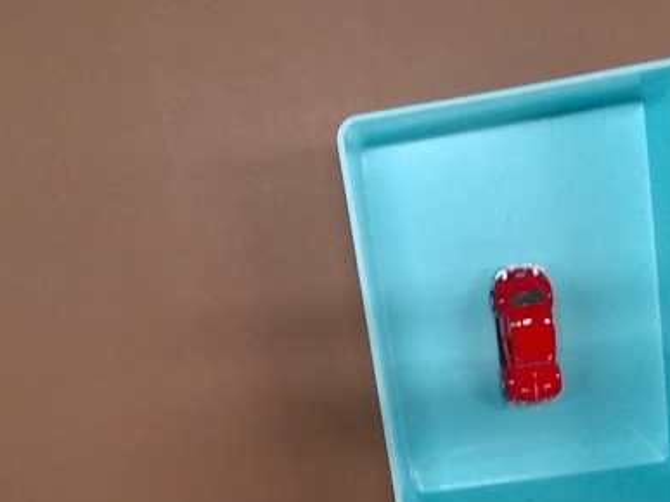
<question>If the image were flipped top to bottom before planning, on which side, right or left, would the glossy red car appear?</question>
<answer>right</answer>
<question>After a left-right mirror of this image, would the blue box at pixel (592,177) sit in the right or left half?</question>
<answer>left</answer>
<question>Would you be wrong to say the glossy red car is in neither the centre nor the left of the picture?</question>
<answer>no</answer>
